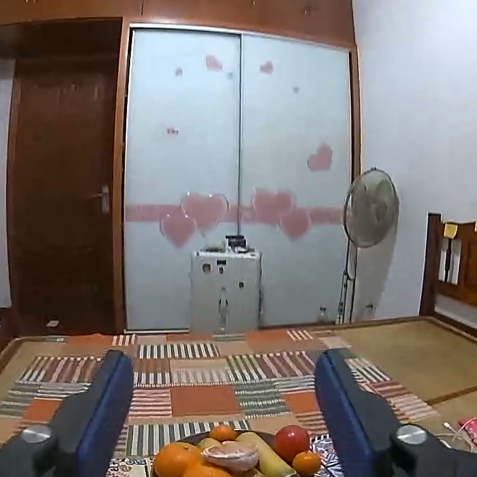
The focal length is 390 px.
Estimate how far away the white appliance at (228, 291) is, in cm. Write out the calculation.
True span ≈ 35.6 cm
Edge pixels: (191, 291), (260, 291)
Apparent span = 260 − 191 = 69 px
Distance = focal length × true span ÷ apparent span = 390 × 35.6 ÷ 69 = 201.2 cm
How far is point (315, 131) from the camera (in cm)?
238.0
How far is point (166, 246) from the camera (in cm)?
231.9
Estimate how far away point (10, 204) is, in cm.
262.8
